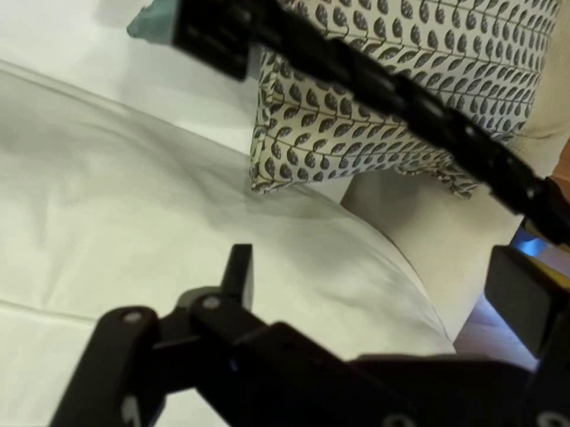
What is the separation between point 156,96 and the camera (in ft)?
2.190

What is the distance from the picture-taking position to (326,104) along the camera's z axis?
45.9cm

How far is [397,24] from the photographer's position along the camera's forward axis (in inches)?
17.55

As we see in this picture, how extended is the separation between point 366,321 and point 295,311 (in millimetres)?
94

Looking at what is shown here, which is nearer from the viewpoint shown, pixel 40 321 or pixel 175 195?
pixel 40 321

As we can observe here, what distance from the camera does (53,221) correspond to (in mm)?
427

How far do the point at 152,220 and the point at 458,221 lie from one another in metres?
0.502

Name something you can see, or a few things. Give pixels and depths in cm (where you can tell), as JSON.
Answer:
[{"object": "square brown-and-white leaf-print fabric pillow", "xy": [433, 59], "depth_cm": 47.3}, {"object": "white sofa cushion", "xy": [129, 230], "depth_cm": 44.7}, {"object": "black ribbed cable", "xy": [458, 133]}]

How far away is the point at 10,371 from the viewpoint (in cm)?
38.5

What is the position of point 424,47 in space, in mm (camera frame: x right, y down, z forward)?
(149, -177, 464)

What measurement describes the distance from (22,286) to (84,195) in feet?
0.339

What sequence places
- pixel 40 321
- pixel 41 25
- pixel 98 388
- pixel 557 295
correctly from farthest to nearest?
pixel 41 25
pixel 40 321
pixel 557 295
pixel 98 388

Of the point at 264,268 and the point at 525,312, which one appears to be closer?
the point at 525,312

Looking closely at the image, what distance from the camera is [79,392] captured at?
8.4 cm

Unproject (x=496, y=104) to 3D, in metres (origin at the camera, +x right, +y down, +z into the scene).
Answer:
(0.272, -0.140, 0.558)

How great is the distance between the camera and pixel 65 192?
44.1cm

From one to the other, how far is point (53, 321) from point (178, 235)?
0.457ft

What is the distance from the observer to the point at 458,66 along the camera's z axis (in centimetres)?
48.9
